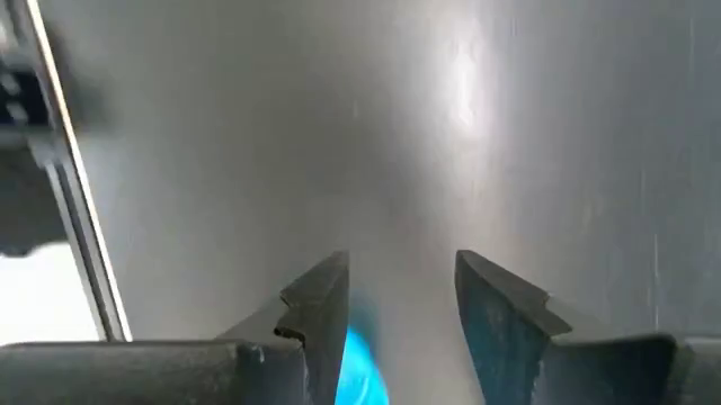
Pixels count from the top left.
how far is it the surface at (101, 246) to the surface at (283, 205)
5.3 inches

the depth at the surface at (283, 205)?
10.0 inches

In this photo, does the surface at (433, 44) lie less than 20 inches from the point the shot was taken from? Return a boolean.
true

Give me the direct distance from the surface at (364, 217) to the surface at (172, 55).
6.5 inches

